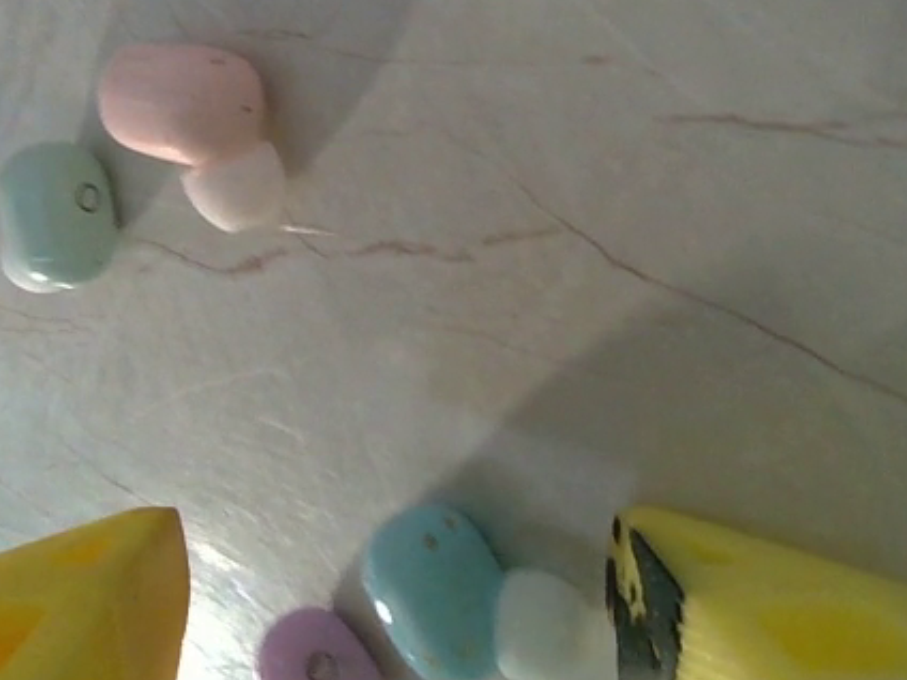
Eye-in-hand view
How far away from the viewer does the blue bud at pixel x=433, y=591 sit?
1: 5.3 cm
2: 2.8 cm
3: 10.1 cm
Answer: 3
The green bud at pixel x=58, y=217: how wide?
Answer: 1.6 cm
which one is more distant the pink bud at pixel x=185, y=105 or the green bud at pixel x=58, y=217
1: the green bud
2: the pink bud
Answer: 1
Distance of the purple bud at pixel x=319, y=672 from the lens?
1: 11.6 cm
2: 20.5 cm
3: 36.2 cm
Answer: 1
